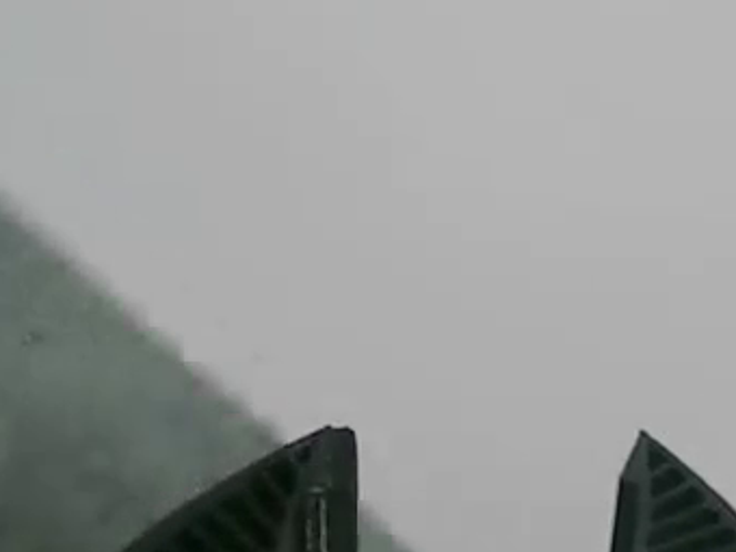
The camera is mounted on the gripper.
Depth to the surface at (234, 390), please. I need it in inches. Reply in plain English. Answer: Its depth is about 14.5 inches.
The surface at (241, 399) is how far from the camera (inches)? Reply in plain English. Answer: 14.6 inches, roughly.
At what distance from the camera does the surface at (351, 174) appear (inches)? Reply in plain English. Answer: 11.9 inches.
What is the distance between the surface at (241, 399) and the surface at (35, 245), measured point to point (inches)? Reply in plain English. Answer: Roughly 3.8 inches.
From where this photo was taken, how far away is the surface at (440, 245) (inches)? Reply in plain English. Answer: The surface at (440, 245) sits about 12.3 inches away.
